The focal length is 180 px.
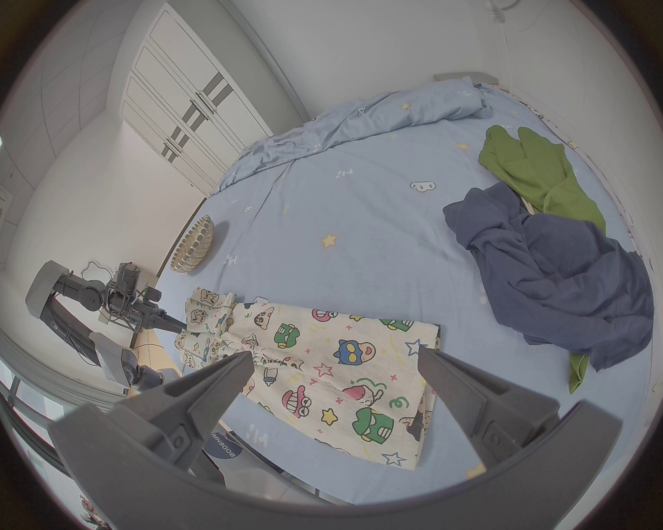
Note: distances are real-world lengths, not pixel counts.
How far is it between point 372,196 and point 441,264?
218 mm

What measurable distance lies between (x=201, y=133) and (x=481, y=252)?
2062 mm

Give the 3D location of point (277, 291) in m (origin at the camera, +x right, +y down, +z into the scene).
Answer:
(-0.111, 0.053, 0.363)

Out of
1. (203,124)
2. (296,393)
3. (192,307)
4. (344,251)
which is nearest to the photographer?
(296,393)

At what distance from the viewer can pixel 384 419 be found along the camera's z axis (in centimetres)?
16.4

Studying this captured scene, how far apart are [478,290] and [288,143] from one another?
887 millimetres

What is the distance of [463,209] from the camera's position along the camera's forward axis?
205 mm

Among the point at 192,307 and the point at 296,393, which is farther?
the point at 192,307

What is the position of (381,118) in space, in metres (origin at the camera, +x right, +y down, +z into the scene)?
(0.177, -0.516, 0.505)

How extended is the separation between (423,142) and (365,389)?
0.584 metres

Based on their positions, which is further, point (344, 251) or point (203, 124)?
point (203, 124)

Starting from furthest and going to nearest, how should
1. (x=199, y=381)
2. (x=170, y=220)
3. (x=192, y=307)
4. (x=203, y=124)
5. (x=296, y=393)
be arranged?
(x=170, y=220) > (x=203, y=124) > (x=192, y=307) > (x=296, y=393) > (x=199, y=381)

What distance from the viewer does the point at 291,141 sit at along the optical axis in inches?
27.70

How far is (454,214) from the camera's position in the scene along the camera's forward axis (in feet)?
0.759

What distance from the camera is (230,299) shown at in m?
0.381

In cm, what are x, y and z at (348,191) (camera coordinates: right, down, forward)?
(4.5, -18.4, 42.5)

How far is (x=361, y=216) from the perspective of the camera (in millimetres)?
366

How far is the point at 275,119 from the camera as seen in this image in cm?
112.6

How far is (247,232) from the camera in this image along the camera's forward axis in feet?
1.796

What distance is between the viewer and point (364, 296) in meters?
0.277

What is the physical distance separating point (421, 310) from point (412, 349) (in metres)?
0.057

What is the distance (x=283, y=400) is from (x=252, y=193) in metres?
0.769

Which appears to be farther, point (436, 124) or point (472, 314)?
point (436, 124)
